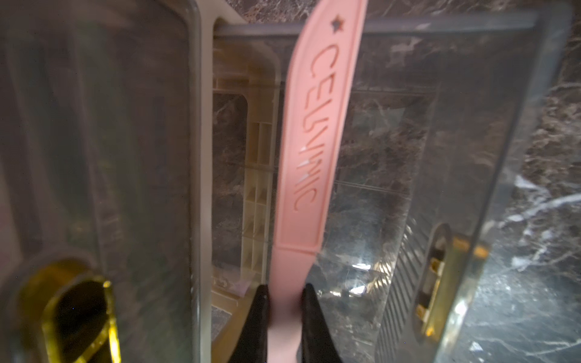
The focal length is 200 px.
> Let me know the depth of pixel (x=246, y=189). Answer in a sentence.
Looking through the camera, pixel (x=246, y=189) is about 0.171m away.
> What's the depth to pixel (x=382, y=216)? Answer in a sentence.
Relative to the camera, pixel (x=382, y=216) sits at a depth of 0.142m.
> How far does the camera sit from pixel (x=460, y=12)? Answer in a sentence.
From the viewpoint of this photo, pixel (x=460, y=12) is 0.108m away.
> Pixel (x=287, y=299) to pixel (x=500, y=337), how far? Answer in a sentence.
Between pixel (x=287, y=299) and pixel (x=500, y=337), the distance is 0.157m.
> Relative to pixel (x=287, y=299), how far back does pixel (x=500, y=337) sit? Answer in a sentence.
Seen from the camera, pixel (x=500, y=337) lies further off than pixel (x=287, y=299) by about 0.054m.
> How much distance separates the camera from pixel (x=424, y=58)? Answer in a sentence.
The z-distance from the camera to pixel (x=424, y=58) is 0.118m.
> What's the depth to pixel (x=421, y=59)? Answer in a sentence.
Pixel (x=421, y=59) has a depth from the camera of 0.118m.
